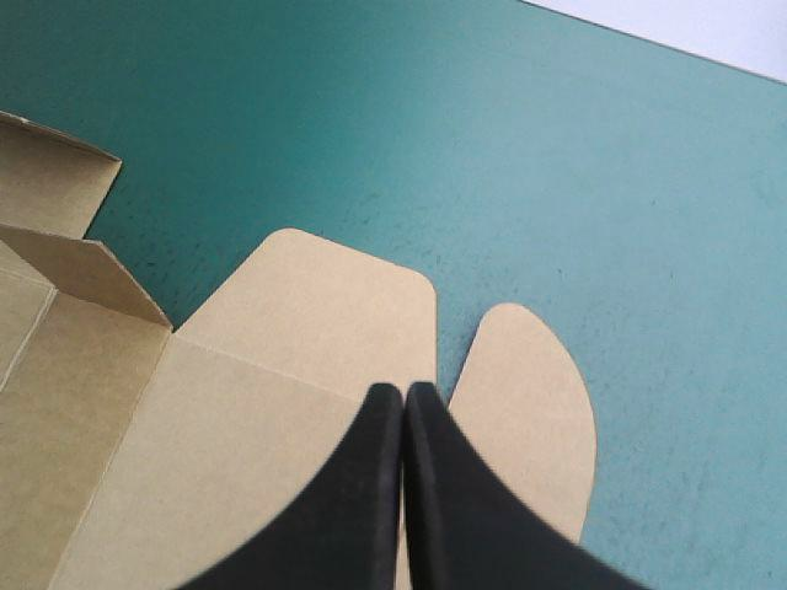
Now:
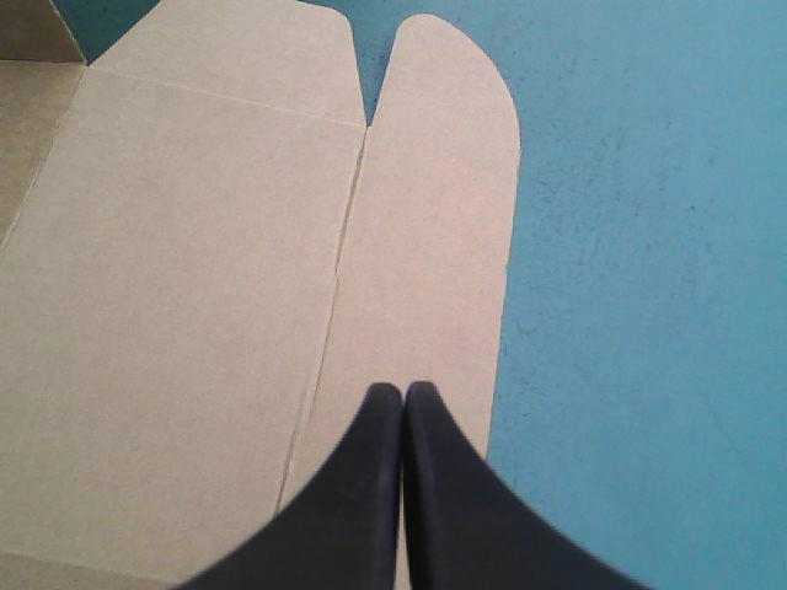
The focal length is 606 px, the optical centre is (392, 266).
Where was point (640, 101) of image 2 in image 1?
[731, 431]
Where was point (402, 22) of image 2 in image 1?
[489, 304]
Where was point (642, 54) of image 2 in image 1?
[743, 370]
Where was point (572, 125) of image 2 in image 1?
[652, 452]
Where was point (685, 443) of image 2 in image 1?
out of view
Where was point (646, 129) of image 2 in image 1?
[733, 468]
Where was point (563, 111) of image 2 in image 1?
[646, 432]
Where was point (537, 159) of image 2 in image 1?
[609, 489]
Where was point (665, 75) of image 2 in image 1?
[765, 401]
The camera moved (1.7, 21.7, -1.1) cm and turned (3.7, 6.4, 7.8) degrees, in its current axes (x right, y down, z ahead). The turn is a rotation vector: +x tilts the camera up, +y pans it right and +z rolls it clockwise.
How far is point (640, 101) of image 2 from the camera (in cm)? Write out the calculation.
In image 1: (731, 431)
Lens distortion: small
With the camera's turn undone = (731, 431) rotated by (-3.7, -6.4, -7.8) degrees = (673, 422)
Disparity in y = 422 − 101 = 321 px
Pixels from centre = 422 − 266 = 156 px
Depth = (focal length × move down − pixels from centre × move ahead) ÷ disparity = (606 × 21.7 − 156 × (-1.1)) ÷ 321 = (13150.2 − (-171.6)) ÷ 321 = 13321.8 ÷ 321 = 41.5 cm
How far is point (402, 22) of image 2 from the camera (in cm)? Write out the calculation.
In image 1: (489, 304)
Lens distortion: small
With the camera's turn undone = (489, 304) rotated by (-3.7, -6.4, -7.8) degrees = (428, 334)
Disparity in y = 334 − 22 = 312 px
Pixels from centre = 334 − 266 = 68 px
Depth = (focal length × move down − pixels from centre × move ahead) ÷ disparity = (606 × 21.7 − 68 × (-1.1)) ÷ 312 = (13150.2 − (-74.8)) ÷ 312 = 13225 ÷ 312 = 42.4 cm
